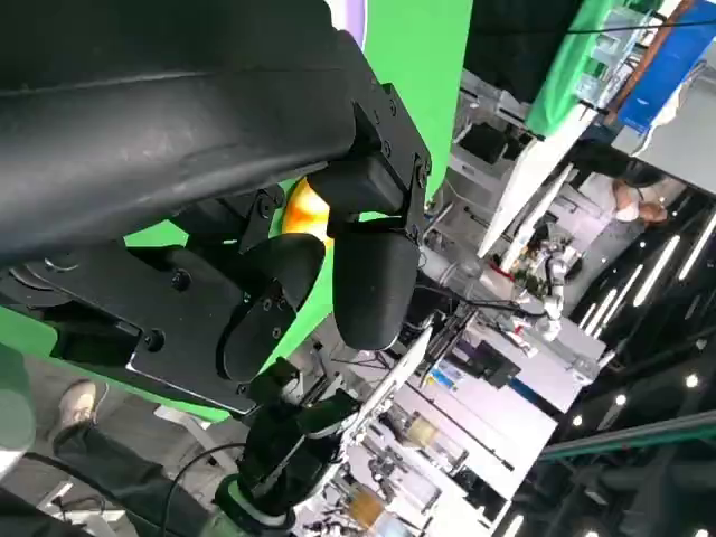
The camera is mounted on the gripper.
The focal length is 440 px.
depth of the spot at 526,462
Use a full sentence.
=> Relative to the camera, the spot at 526,462 sits at a depth of 3.49 m.
Which is farther from the spot the photo was taken from, the spot at 524,189 or the spot at 555,414? Use a full sentence.
=> Of the spot at 524,189 and the spot at 555,414, the one with the larger depth is the spot at 555,414.
Which one's nearer, the spot at 396,410 or the spot at 304,355? Use a full sentence.
=> Depth-wise, of the spot at 396,410 and the spot at 304,355, the nearer is the spot at 396,410.
Estimate the distance from the camera to the spot at 488,282. Use a full sentence.
=> From the look of it, the spot at 488,282 is 2.84 m from the camera.
How far back from the lens is the spot at 510,48? Use a full sentence.
=> Along the camera's viewing axis, the spot at 510,48 is 0.90 m out.
I want to know how far the spot at 488,282 is from the spot at 526,462. Use a full sentence.
=> The spot at 526,462 lies at a distance from the spot at 488,282 of about 1.68 m.
Say how far the spot at 396,410 is from the spot at 510,48. Use a full sentence.
=> The straight-line distance between the spot at 396,410 and the spot at 510,48 is 1.74 m.
